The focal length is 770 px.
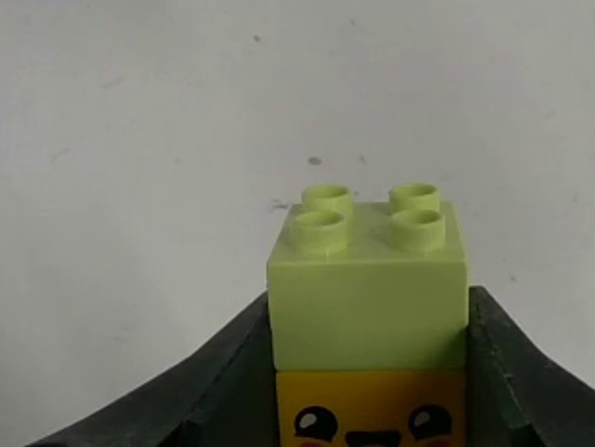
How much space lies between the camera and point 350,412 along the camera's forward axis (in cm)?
12.9

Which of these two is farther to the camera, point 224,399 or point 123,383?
point 123,383

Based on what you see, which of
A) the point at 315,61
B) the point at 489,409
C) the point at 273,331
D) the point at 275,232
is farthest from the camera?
the point at 315,61

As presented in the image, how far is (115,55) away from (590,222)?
0.239 metres

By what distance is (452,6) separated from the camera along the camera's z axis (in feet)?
1.280

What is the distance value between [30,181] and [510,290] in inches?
8.62

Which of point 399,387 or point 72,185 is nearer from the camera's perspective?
point 399,387

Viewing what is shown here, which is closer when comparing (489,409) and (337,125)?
(489,409)

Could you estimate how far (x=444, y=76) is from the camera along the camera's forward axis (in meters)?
0.377

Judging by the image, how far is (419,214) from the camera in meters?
0.127

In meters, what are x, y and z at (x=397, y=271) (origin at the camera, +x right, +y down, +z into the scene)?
(0.016, 0.007, 0.118)

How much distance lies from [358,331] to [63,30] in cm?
30.2

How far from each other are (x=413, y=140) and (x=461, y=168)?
27 millimetres

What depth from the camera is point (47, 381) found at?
0.327 metres

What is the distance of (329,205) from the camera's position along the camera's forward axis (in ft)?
0.441

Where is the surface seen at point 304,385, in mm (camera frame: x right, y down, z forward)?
(1, 27, 128)

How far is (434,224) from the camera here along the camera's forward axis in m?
0.122

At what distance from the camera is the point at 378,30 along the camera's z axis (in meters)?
0.384

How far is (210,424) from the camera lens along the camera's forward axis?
3.53 inches

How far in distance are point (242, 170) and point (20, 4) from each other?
0.134 meters

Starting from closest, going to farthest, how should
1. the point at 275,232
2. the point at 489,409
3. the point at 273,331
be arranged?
the point at 489,409
the point at 273,331
the point at 275,232

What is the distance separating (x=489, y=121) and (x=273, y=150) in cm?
10.7

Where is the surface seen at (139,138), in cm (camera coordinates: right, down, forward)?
(-7.1, -3.9, 36.2)
